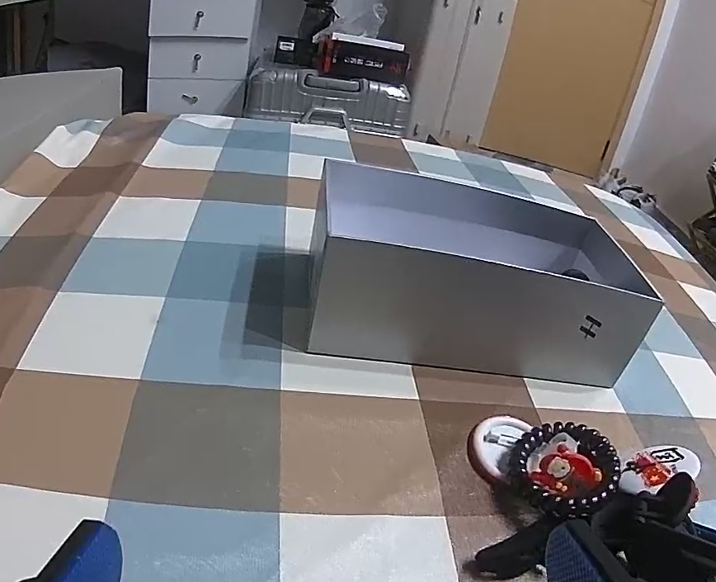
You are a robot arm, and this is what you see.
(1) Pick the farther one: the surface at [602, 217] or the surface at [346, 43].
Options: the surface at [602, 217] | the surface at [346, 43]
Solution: the surface at [346, 43]
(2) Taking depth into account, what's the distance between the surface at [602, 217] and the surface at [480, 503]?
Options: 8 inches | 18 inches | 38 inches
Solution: 18 inches
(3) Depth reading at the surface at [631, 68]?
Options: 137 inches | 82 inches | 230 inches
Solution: 82 inches
